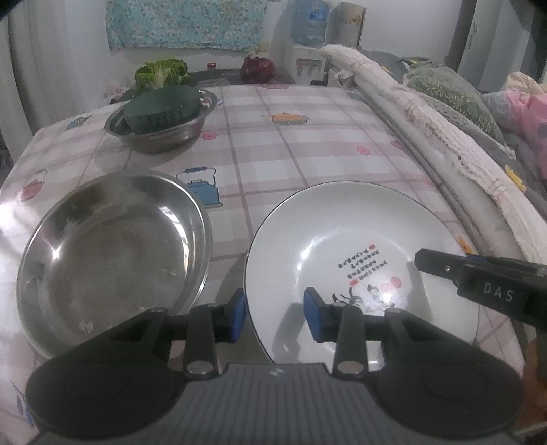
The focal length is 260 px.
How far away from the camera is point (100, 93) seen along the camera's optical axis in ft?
4.460

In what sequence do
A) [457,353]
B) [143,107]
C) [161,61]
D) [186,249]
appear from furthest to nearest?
1. [161,61]
2. [143,107]
3. [186,249]
4. [457,353]

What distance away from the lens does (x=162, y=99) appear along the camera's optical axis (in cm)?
30.8

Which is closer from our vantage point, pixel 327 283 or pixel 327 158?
pixel 327 283

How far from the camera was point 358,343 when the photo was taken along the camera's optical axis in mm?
72

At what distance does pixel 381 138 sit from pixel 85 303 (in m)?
0.464

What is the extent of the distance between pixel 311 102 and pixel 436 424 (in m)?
0.513

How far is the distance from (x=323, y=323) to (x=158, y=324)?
65 millimetres

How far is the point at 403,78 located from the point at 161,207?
2.157ft

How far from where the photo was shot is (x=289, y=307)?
166 mm

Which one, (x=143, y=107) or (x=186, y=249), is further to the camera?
(x=143, y=107)

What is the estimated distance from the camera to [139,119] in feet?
0.885

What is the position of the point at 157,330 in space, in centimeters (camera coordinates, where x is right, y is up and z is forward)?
(-4.0, -3.3, 7.6)

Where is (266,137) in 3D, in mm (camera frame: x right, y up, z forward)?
(-13, 137, 348)

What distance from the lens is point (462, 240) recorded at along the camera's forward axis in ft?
0.852

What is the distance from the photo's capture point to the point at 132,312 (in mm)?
176

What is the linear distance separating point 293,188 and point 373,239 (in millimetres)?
112

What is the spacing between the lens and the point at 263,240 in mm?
174

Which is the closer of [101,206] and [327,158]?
[101,206]

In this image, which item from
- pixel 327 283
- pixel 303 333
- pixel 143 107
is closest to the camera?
pixel 303 333

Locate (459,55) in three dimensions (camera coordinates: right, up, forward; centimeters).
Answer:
(174.7, 168.2, 147.2)

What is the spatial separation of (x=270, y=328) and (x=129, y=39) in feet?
7.392

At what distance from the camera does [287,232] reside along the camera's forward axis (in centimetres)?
19.0
